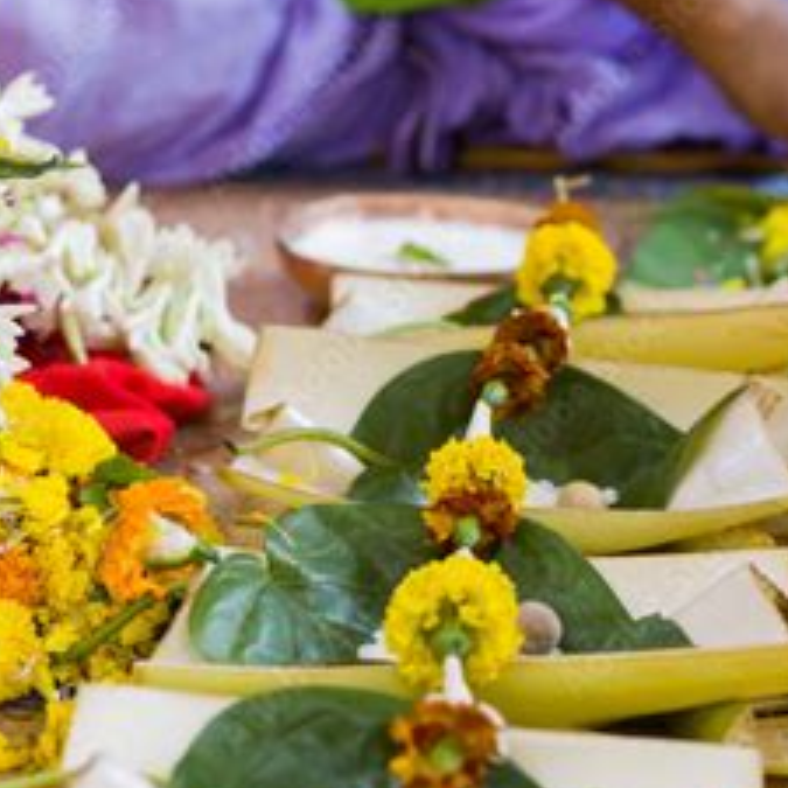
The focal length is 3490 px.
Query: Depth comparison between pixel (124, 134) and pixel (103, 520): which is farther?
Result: pixel (124, 134)
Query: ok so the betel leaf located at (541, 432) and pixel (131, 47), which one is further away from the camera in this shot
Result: pixel (131, 47)
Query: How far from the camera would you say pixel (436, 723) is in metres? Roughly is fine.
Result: around 1.2 metres
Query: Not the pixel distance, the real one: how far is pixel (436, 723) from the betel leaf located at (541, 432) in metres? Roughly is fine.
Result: around 0.3 metres
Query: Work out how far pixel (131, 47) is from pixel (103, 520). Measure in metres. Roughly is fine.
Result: around 0.6 metres
